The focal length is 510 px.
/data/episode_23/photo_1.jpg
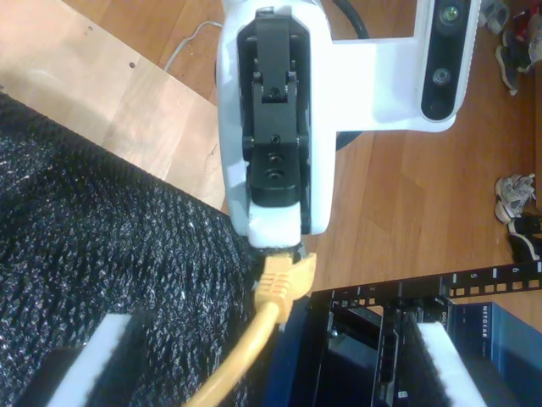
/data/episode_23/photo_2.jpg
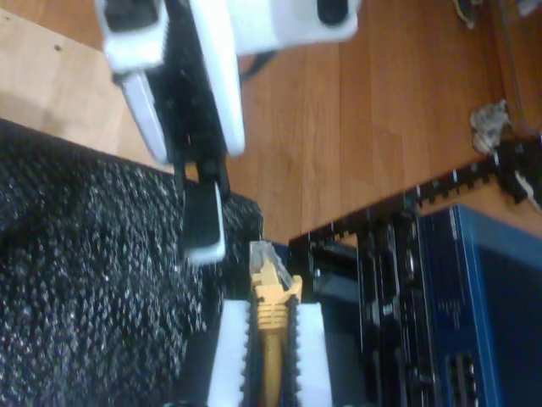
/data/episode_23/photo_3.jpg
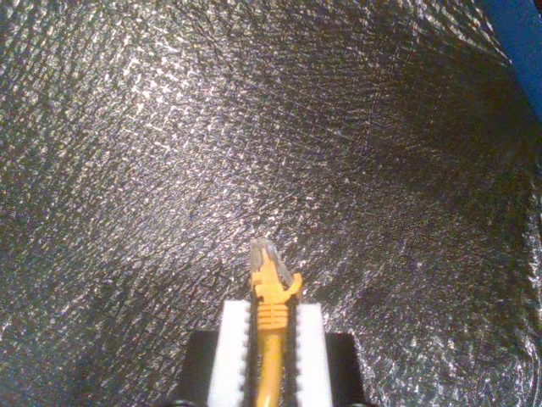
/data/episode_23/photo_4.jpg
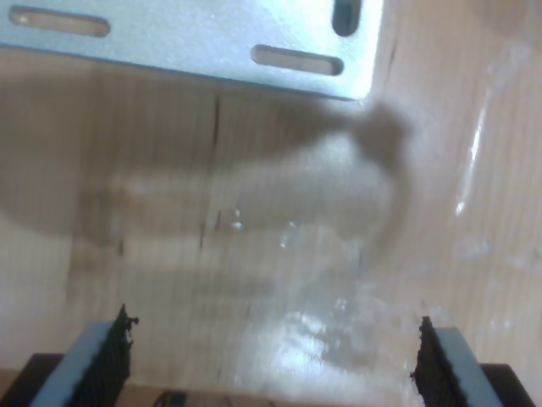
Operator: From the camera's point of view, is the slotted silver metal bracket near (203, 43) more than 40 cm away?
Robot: No
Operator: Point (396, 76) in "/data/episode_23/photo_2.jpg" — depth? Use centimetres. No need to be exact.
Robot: 236
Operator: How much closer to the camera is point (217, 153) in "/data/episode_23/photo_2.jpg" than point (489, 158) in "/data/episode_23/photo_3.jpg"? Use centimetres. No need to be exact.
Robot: 8
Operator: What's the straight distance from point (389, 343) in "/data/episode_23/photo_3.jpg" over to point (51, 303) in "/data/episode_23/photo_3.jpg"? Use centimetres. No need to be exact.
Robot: 20
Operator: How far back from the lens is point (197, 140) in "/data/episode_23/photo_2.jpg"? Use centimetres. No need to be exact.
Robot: 28
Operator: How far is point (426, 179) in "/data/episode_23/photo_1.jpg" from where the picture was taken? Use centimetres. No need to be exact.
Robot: 226
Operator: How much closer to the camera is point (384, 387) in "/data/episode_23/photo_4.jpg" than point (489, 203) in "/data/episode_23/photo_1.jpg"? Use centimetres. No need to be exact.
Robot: 238
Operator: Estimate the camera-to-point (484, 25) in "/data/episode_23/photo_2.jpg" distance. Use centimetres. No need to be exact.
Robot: 311
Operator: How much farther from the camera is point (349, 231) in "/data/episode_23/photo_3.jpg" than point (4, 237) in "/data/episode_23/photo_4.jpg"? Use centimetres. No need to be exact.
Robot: 16
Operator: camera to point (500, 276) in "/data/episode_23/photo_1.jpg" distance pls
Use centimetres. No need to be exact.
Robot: 52
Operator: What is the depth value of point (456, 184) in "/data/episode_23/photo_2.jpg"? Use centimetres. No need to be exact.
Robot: 52
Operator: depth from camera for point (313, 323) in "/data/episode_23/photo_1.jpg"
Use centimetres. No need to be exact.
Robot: 69
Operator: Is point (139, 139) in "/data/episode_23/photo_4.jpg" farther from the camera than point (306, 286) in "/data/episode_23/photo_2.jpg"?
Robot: No
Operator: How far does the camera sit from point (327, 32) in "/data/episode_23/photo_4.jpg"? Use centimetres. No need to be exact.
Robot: 17
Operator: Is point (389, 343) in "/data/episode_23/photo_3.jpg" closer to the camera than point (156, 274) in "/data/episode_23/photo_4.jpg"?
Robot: No
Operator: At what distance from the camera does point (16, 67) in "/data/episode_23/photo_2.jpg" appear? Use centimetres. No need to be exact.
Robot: 60
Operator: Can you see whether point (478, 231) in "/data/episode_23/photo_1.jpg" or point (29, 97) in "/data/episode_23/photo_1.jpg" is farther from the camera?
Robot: point (478, 231) in "/data/episode_23/photo_1.jpg"
